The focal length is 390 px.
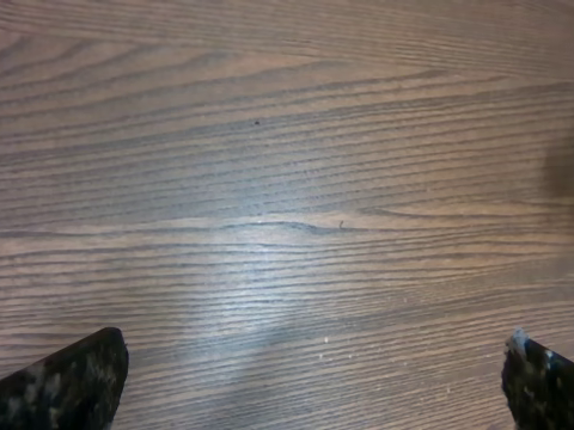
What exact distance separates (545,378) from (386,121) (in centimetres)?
25.0

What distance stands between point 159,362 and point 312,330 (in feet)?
0.300

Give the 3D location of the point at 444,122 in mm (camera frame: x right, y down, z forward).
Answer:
(131, -77, 313)

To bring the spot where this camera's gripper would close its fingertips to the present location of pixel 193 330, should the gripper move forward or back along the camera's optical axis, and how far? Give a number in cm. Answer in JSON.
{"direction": "forward", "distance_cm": 13.6}

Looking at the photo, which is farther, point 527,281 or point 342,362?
point 527,281

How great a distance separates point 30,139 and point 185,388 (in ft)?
0.549

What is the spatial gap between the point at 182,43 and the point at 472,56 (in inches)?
9.89

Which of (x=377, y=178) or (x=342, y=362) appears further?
(x=377, y=178)

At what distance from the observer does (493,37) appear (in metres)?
0.352

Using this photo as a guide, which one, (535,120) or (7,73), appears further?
(535,120)

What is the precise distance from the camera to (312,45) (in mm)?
297

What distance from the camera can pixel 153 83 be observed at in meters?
0.259

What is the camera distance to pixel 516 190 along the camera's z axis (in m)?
0.317

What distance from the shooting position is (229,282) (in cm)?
24.2

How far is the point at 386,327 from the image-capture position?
26.1cm

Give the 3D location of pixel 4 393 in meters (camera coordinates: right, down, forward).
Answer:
(-0.046, 0.029, 0.068)

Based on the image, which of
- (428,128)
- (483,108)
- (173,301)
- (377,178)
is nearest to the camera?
(173,301)

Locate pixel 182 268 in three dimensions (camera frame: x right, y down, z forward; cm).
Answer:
(-6.2, 3.2, 23.7)

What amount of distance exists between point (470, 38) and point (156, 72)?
27.6 cm

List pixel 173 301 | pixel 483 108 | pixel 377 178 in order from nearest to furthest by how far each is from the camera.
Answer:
pixel 173 301, pixel 377 178, pixel 483 108

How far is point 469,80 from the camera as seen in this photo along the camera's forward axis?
0.332 m

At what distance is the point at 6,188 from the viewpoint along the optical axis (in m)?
0.225

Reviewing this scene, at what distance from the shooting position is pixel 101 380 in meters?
0.087

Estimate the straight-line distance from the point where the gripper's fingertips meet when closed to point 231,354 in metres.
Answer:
0.152

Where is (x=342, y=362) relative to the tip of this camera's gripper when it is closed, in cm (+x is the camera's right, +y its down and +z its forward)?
(2.9, 6.1, 15.3)

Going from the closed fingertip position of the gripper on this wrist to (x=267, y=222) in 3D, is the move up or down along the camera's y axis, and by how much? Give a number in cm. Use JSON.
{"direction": "up", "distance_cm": 2.9}
